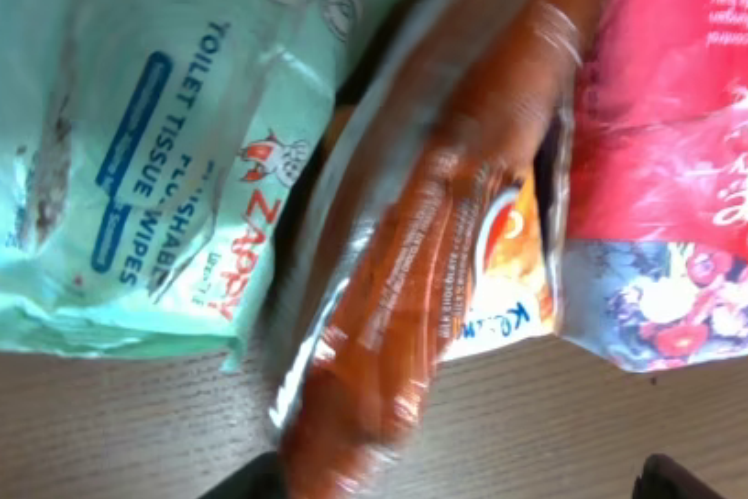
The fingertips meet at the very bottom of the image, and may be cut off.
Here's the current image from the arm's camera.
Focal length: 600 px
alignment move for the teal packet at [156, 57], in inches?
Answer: left 2.3, up 2.3
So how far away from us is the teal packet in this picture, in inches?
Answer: 4.6
